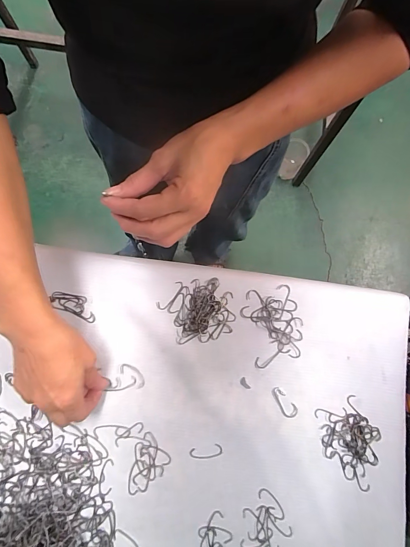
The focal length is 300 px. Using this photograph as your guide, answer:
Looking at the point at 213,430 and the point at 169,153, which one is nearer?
the point at 169,153

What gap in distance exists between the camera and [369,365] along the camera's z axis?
0.369 meters

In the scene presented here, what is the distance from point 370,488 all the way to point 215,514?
17.9 centimetres

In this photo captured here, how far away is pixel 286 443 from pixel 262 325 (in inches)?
5.38

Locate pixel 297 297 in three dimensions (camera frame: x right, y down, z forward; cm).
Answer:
(11.6, 3.0, 37.9)

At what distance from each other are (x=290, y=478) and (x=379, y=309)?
0.227 m

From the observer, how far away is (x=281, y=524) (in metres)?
0.339

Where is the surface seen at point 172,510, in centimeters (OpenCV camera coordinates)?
(-3.7, 26.5, 33.9)

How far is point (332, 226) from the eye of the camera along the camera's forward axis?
1.222m

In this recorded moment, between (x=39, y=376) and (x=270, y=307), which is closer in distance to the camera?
(x=39, y=376)

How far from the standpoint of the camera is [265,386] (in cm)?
36.2

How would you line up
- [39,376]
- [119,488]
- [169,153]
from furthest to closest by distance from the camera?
[119,488] → [39,376] → [169,153]

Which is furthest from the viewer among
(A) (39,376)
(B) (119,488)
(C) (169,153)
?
(B) (119,488)

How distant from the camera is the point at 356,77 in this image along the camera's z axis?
0.261m

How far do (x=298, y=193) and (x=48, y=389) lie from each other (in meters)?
1.175

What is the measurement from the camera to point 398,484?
350 mm

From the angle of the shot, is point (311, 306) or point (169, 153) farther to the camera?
point (311, 306)

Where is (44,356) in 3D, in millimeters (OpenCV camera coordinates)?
(-145, 75, 274)

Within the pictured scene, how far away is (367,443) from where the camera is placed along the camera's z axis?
13.94 inches

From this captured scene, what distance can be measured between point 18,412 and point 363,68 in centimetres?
49.4

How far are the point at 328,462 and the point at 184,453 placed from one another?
0.167m

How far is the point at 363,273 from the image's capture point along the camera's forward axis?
1195 mm

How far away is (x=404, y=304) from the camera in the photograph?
0.387 metres
